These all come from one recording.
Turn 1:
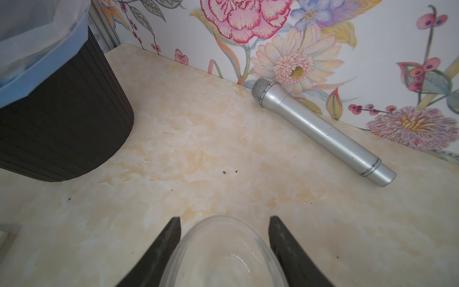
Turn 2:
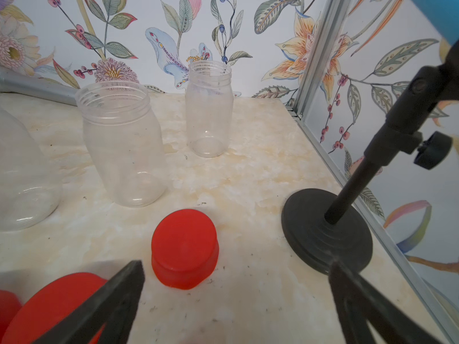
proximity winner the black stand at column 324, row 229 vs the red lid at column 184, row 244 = red lid
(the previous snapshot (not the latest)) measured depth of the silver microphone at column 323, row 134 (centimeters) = 24
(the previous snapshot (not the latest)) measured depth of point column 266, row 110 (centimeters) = 31
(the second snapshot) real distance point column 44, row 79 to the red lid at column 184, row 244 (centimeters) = 49
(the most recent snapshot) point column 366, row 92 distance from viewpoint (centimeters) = 35
